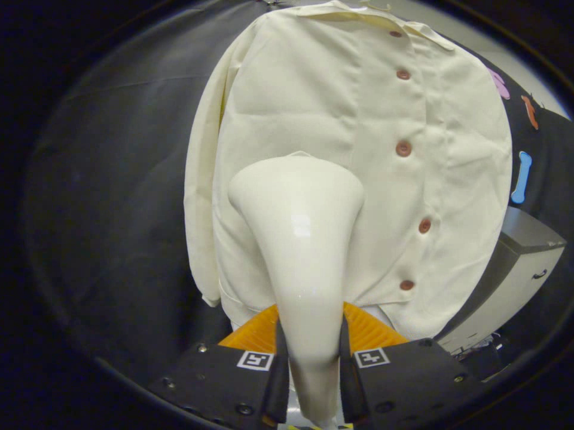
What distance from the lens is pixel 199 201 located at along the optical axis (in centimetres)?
21.7

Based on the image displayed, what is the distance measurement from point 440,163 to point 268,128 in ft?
0.55

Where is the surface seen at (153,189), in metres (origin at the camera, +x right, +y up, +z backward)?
(-0.245, 0.056, -0.294)

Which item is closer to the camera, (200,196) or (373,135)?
(373,135)

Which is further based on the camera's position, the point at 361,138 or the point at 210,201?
the point at 210,201

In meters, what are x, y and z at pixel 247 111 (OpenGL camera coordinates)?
(-0.042, 0.115, -0.162)

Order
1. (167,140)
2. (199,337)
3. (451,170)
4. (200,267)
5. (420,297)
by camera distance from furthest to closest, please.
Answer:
(199,337) → (167,140) → (200,267) → (420,297) → (451,170)

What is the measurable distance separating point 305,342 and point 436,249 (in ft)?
0.56

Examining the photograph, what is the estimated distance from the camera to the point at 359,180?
0.508 ft

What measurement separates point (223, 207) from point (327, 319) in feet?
0.50

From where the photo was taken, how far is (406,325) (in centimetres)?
18.4

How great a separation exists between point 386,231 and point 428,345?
130 millimetres

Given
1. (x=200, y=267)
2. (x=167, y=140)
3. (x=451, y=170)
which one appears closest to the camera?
(x=451, y=170)

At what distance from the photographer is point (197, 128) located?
0.19 metres

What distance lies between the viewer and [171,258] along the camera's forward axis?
1.106ft

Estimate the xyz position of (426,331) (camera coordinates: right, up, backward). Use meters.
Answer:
(0.195, -0.197, -0.180)

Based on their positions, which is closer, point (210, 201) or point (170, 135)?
point (210, 201)

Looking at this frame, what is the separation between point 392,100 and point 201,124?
203 mm

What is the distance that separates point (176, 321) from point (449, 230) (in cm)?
56.9

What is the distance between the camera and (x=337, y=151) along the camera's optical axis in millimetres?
162

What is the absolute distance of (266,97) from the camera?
0.15 metres

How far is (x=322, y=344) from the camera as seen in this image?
0.09 meters

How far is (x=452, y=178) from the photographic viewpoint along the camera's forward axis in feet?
0.46
